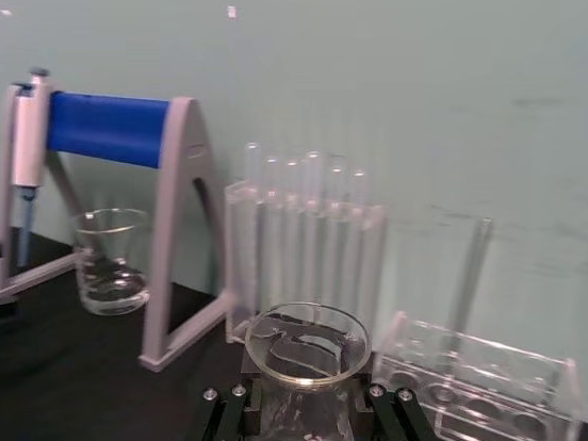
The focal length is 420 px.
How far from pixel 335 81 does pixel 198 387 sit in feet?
1.09

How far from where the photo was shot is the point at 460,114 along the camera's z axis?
0.37m

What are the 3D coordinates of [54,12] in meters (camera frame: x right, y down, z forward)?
(-0.335, -0.292, 0.580)

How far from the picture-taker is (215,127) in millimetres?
503

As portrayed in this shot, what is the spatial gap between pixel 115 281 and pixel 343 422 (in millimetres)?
451

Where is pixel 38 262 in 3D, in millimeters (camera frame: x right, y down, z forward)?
(-405, 67, 651)

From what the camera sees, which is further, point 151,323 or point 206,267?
point 206,267

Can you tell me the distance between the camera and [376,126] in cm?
41.0

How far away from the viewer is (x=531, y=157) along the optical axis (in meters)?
0.35

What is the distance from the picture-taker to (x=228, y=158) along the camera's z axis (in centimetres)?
50.7

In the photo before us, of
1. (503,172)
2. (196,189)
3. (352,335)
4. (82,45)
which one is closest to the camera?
(352,335)

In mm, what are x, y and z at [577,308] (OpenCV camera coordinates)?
(250, 78, 370)

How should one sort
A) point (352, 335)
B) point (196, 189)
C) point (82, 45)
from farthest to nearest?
point (82, 45) → point (196, 189) → point (352, 335)

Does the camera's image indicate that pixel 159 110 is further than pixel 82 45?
No

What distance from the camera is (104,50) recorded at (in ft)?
1.82

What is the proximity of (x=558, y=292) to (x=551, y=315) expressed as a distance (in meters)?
0.02

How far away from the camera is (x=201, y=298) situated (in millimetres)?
576

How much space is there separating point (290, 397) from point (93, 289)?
451 millimetres

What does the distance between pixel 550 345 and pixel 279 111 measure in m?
0.35

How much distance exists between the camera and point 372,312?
1.546 feet

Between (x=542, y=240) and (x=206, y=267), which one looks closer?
(x=542, y=240)

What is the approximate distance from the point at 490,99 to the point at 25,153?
0.49 metres

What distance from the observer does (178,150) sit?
401mm
